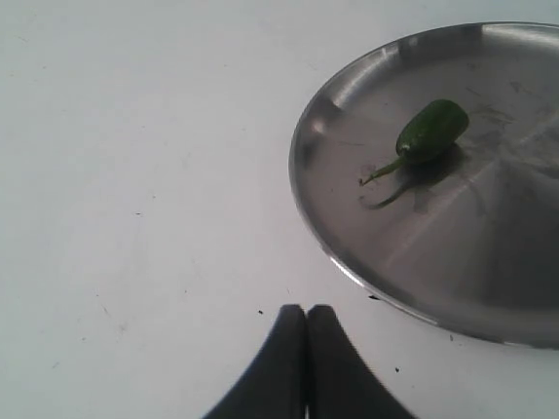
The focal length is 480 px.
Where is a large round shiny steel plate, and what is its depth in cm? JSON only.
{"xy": [491, 244], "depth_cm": 25.4}
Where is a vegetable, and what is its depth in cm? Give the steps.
Pixel: (428, 135)
Edges: (399, 134), (426, 161)
Apparent span = √((426 - 399)² + (161 - 134)²) = 38 px
True span ≈ 2.3 cm
Depth = focal length × true span / apparent span = 480 × 2.3 / 38 = 29.1 cm
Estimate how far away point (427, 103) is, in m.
0.334
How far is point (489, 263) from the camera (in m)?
0.246
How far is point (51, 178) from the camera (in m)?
0.341
